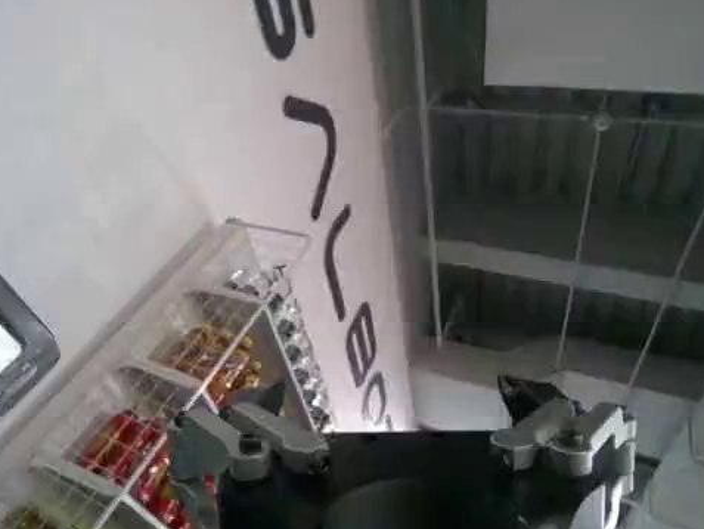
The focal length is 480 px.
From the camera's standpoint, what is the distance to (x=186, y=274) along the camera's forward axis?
1.408ft

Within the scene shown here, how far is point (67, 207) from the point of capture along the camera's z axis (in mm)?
327

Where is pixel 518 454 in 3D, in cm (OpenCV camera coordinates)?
(4.5, 5.1, 12.9)

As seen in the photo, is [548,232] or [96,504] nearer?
[96,504]

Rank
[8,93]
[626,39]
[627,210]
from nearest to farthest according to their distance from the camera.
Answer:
[8,93] → [626,39] → [627,210]

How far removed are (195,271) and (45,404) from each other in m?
0.156

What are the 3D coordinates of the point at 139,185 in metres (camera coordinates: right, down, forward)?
(-0.168, -0.062, 0.377)

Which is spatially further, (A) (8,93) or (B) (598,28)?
(B) (598,28)

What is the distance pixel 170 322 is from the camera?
40.8 cm

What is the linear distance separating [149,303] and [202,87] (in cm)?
19.2

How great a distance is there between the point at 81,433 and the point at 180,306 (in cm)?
12.1

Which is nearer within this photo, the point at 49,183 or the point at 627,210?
the point at 49,183

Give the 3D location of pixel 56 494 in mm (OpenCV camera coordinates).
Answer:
(-191, 149, 309)

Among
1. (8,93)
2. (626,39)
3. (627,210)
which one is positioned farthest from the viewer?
(627,210)

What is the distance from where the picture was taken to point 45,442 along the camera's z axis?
0.326 m

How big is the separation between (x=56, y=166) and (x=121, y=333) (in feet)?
0.450

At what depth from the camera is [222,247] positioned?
1.519ft

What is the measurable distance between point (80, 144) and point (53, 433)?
0.201 meters

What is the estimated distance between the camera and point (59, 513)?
0.302m

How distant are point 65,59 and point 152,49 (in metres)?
0.073

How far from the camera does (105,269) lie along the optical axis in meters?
0.361

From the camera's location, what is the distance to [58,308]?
332 millimetres

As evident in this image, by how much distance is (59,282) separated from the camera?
0.330 m
